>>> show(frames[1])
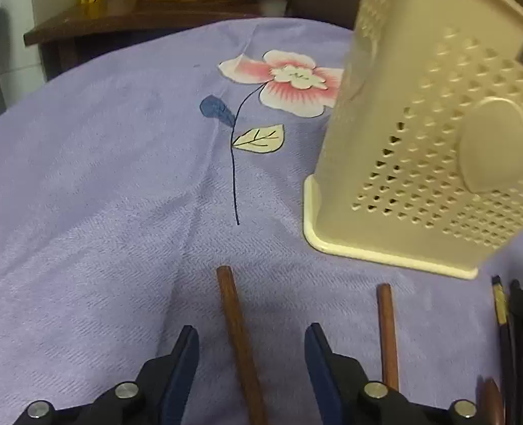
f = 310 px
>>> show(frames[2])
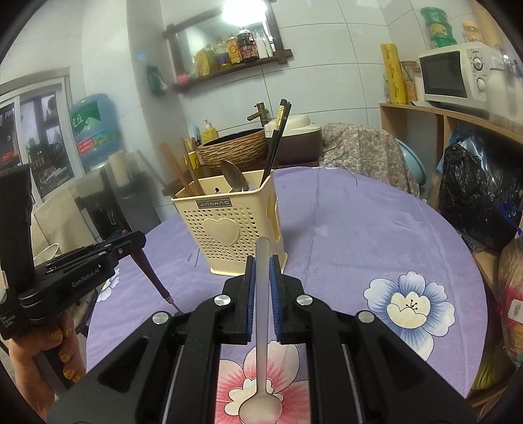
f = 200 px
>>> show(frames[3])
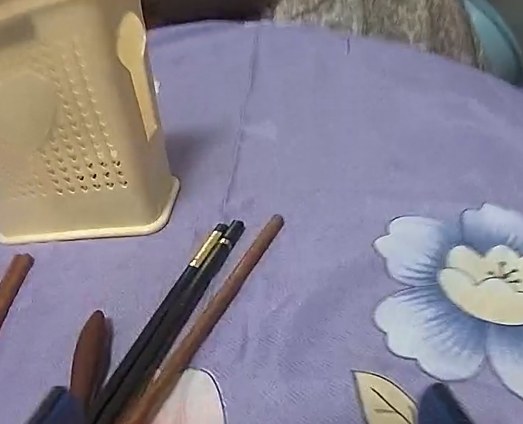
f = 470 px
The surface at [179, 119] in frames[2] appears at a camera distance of 1.159 metres.
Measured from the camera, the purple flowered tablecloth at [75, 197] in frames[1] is 0.167 metres away.
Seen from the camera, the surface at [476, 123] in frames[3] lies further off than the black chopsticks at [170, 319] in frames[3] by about 0.136 metres.
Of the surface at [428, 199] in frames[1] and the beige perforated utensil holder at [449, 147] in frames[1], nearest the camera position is the beige perforated utensil holder at [449, 147] in frames[1].
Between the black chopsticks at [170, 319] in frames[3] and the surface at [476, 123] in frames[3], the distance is 0.288 metres.
